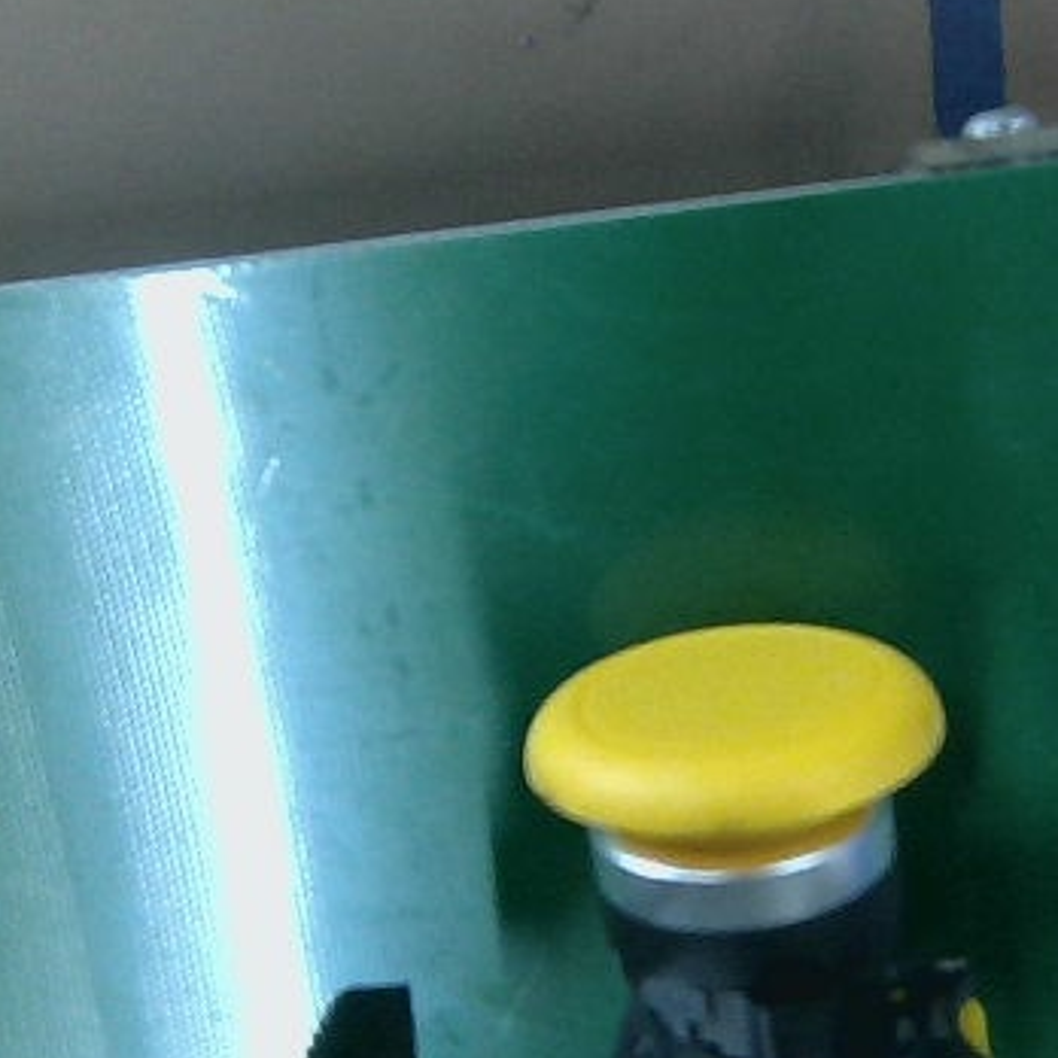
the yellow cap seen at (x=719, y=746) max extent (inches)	1.6
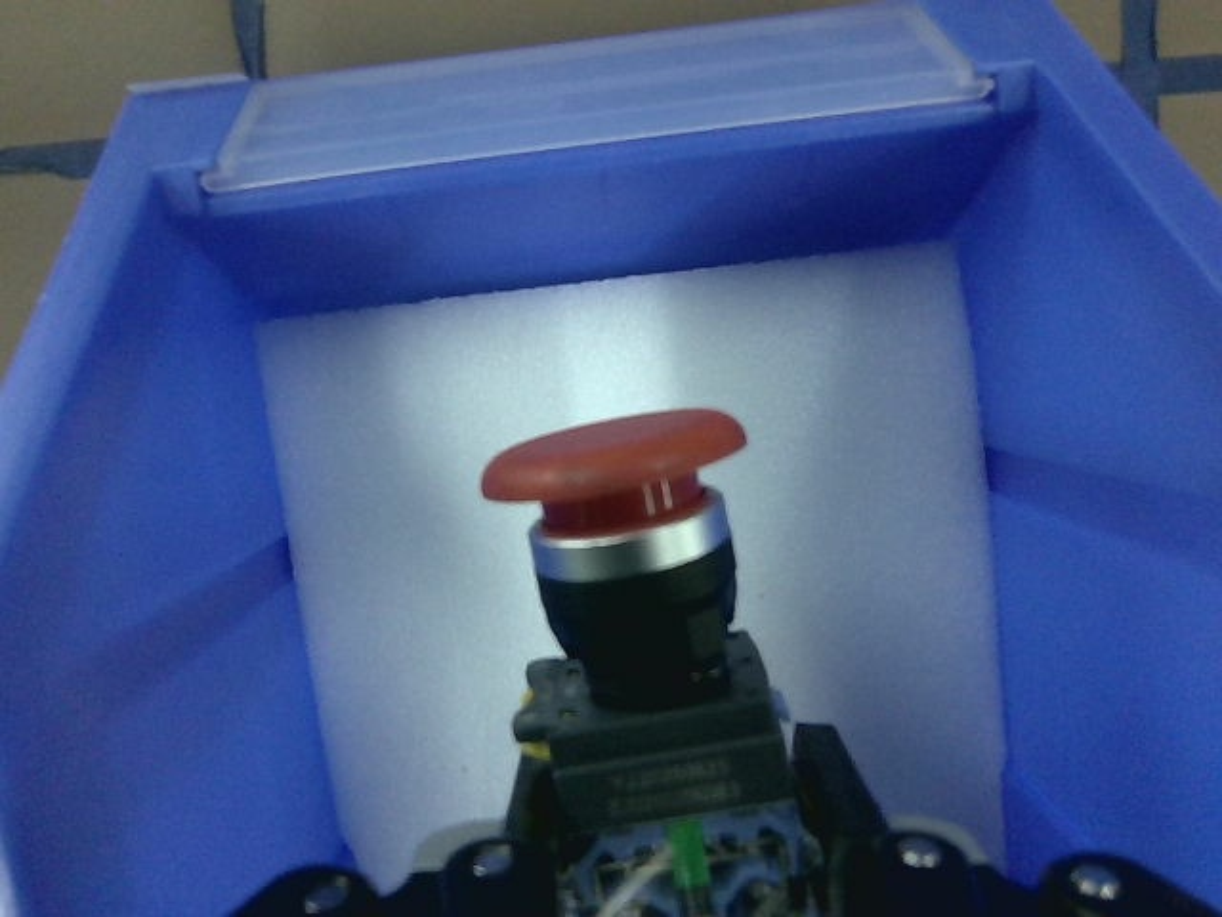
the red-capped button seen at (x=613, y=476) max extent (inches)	1.5
